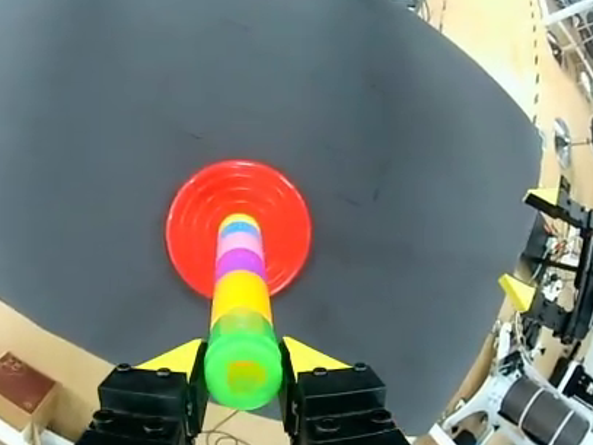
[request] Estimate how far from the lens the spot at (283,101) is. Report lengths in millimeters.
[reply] 365 mm.
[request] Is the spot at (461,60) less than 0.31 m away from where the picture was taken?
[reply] No.
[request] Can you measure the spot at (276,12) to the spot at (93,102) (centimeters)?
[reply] 27.1 cm.
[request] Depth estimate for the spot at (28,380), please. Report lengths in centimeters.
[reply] 79.6 cm.
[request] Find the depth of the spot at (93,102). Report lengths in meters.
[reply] 0.311 m.
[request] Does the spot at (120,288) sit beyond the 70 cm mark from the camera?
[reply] No.
